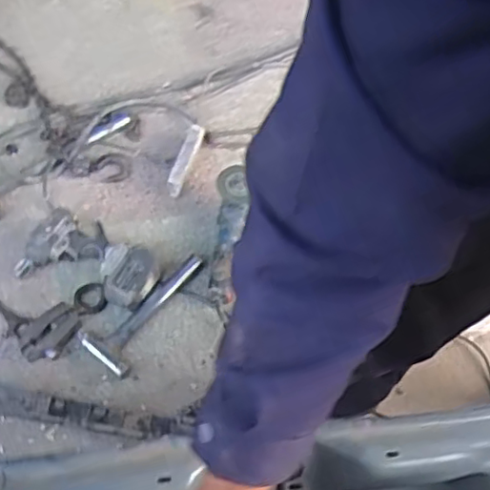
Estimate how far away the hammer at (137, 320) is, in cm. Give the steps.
Edge pixels: (194, 255), (110, 373)
Physical size parallel to the image plane ≈ 28.7 cm
Apparent size = √((194 - 110)² + (373 - 255)²) = 145 px
Focal length ≈ 630 px
Depth = focal length · physical size / apparent size = 630 · 28.7 / 145 = 124.7 cm
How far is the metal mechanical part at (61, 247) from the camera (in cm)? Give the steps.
Edge pixels: (15, 265), (108, 245)
Physical size parallel to the image plane ≈ 19.3 cm
Apparent size = √((108 - 15)² + (265 - 245)²) = 95 px
Depth = focal length · physical size / apparent size = 630 · 19.3 / 95 = 128.0 cm
